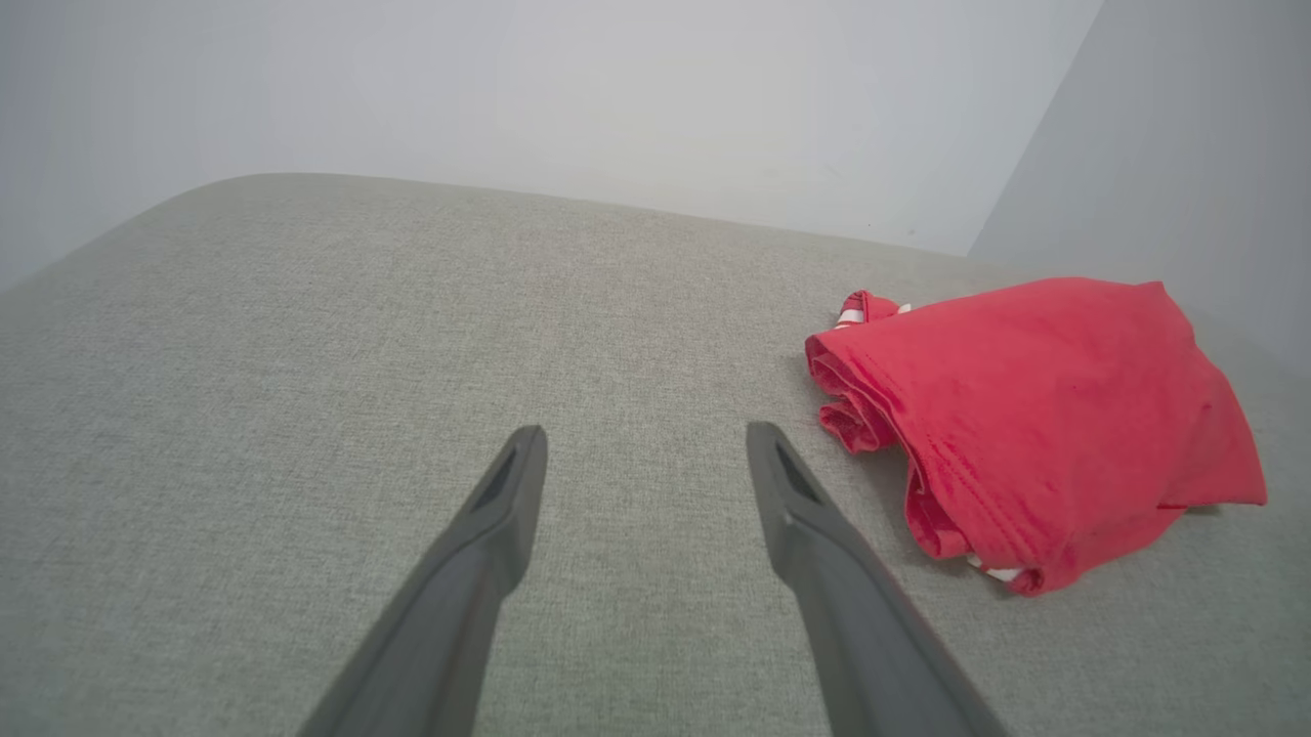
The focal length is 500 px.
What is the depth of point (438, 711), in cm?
5.5
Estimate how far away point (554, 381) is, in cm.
25.5
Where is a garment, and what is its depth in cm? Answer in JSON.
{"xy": [1045, 390], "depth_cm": 20.8}
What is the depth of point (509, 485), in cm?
8.3
